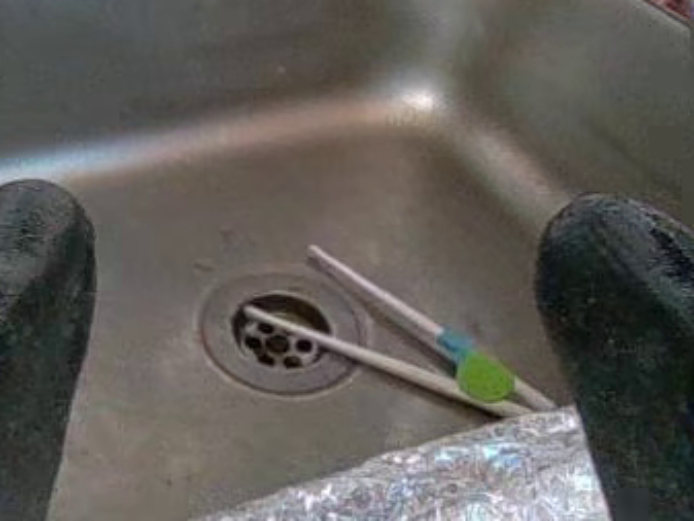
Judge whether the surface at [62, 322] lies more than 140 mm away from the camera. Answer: no
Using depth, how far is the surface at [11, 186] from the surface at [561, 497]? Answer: Around 124 mm.
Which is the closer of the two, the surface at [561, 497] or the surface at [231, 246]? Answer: the surface at [561, 497]
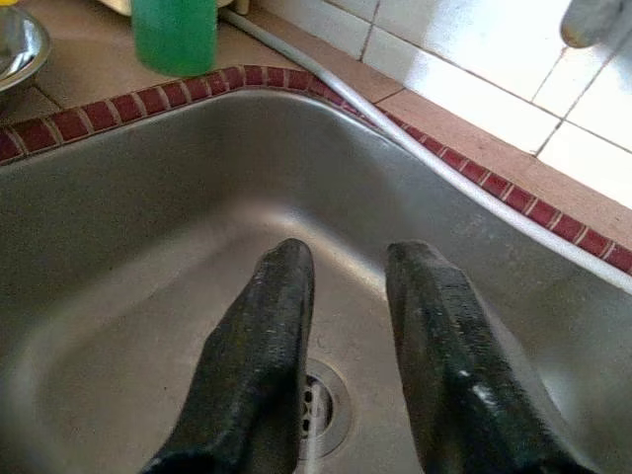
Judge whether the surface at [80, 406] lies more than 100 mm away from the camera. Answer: yes
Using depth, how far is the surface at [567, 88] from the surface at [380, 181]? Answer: Around 157 mm.
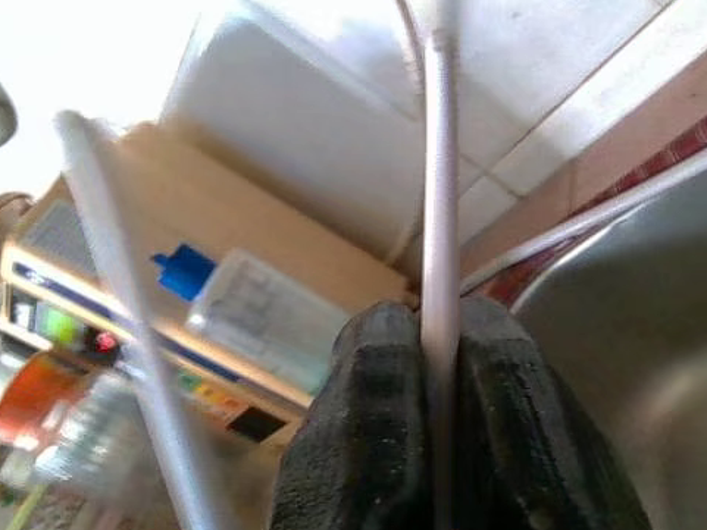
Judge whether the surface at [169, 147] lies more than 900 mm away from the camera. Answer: no
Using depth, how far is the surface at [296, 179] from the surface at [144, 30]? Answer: Around 159 mm.
